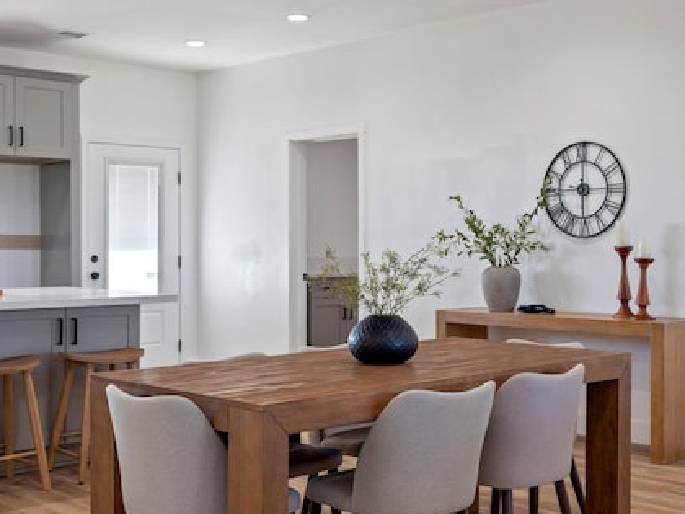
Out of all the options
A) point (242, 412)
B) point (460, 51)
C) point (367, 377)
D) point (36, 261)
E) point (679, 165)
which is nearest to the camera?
point (242, 412)

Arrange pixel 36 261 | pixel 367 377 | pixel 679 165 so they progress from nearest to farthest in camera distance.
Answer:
1. pixel 367 377
2. pixel 679 165
3. pixel 36 261

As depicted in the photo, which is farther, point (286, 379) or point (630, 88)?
point (630, 88)

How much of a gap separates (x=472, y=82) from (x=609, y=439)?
11.2 feet

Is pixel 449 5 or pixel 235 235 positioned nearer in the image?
pixel 449 5

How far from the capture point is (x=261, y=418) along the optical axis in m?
2.52

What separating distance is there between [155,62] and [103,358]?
3941 mm

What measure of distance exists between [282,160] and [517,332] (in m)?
2.68

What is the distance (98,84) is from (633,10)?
4.52 m

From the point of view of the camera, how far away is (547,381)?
315cm

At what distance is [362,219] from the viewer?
7.22m

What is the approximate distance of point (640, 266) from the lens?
534cm

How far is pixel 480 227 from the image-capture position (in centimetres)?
612

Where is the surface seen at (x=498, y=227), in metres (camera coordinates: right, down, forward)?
(1.00, -0.19, 6.03)

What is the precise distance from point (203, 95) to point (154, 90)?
0.47m

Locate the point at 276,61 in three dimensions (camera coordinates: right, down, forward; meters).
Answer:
(-0.55, -1.63, 7.90)

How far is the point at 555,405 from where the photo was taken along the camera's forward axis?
10.5 ft

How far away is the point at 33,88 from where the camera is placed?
702 centimetres

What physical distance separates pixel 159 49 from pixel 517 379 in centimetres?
533

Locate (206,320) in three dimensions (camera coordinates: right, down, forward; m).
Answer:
(-1.23, 0.58, 8.64)

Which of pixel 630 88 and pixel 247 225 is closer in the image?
pixel 630 88

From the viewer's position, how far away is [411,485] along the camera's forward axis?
2.84 m

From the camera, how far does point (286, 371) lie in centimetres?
321
